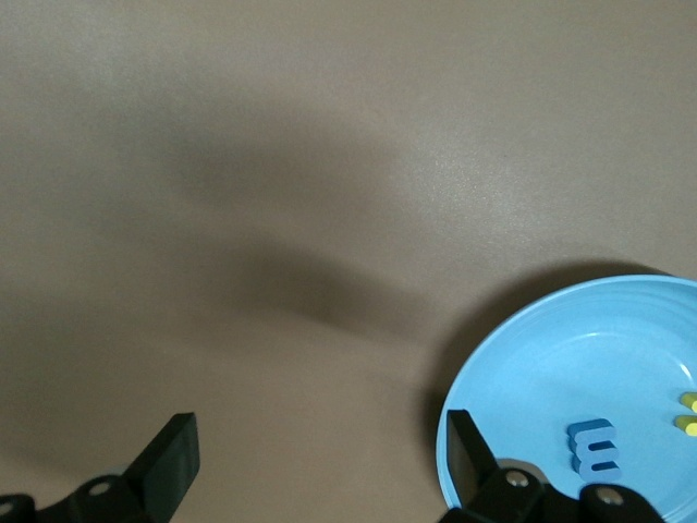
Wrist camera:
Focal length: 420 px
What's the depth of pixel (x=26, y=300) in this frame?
roughly 25.1 centimeters
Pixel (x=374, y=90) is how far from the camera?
roughly 21.9 centimeters
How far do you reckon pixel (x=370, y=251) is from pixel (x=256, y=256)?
roughly 6.5 centimeters
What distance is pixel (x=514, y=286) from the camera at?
roughly 23.6 centimeters
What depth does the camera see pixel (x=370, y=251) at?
roughly 23.6 centimeters
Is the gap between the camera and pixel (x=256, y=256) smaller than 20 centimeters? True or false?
false
